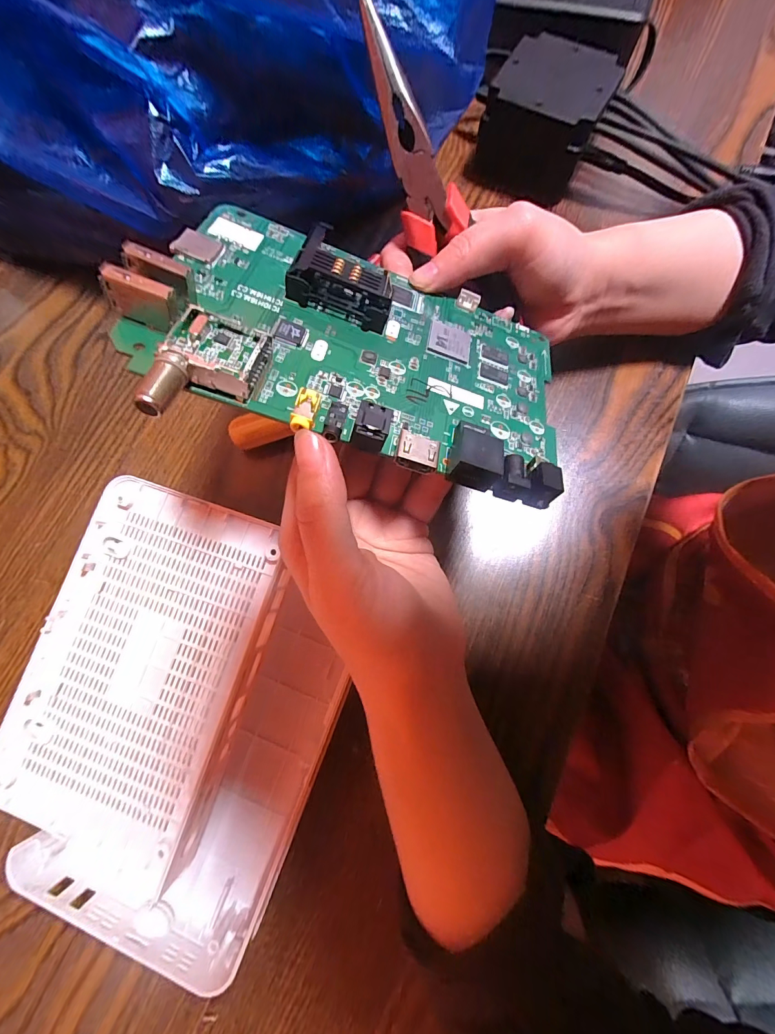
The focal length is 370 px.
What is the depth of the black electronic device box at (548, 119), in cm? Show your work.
Edge pixels: (577, 42), (501, 187)
True size ≈ 12.2 cm
Apparent size = √((577 - 501)² + (187 - 42)²) = 164 px
Distance from the camera = focal length · true size / apparent size = 370 · 12.2 / 164 = 27.5 cm
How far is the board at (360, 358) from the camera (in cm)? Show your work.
Edge pixels: (101, 273), (550, 381)
True size ≈ 17.9 cm
Apparent size = √((550 - 101)² + (381 - 273)²) = 462 px
Distance from the camera = focal length · true size / apparent size = 370 · 17.9 / 462 = 14.3 cm
